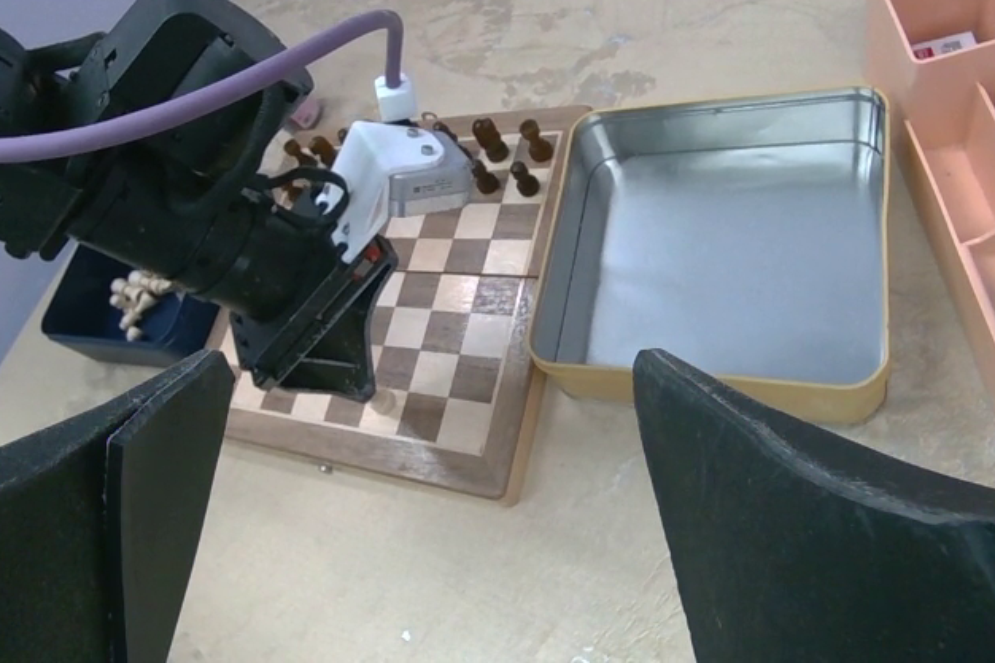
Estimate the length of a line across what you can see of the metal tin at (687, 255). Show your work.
Actual span ~ 19.2 cm
Edge pixels: (547, 255), (886, 255)
Span in pixels = 886 - 547 = 339 px
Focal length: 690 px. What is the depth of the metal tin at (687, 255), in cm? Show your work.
Depth = focal length * actual span / span in pixels = 690 * 19.2 / 339 = 39.1 cm
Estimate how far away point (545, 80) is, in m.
0.568
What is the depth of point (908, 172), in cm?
38.9
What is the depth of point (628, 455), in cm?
40.2
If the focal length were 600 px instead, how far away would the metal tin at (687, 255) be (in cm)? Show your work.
Depth = focal length * actual span / span in pixels = 600 * 19.2 / 339 = 34.0 cm
